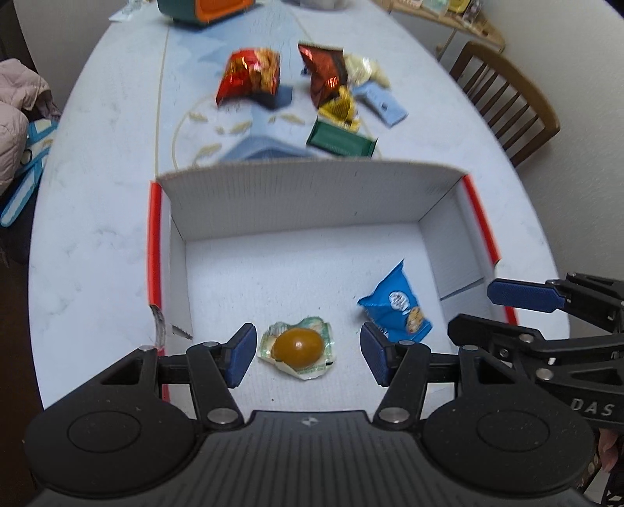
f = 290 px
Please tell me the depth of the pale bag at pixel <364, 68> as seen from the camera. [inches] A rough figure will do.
16

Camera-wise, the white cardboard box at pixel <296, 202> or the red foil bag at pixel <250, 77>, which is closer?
white cardboard box

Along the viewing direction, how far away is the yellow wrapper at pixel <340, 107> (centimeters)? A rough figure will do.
37

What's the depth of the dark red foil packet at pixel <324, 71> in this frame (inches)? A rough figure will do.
14

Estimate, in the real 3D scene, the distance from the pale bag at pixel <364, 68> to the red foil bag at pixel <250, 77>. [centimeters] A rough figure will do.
20

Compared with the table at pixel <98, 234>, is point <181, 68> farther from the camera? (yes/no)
yes

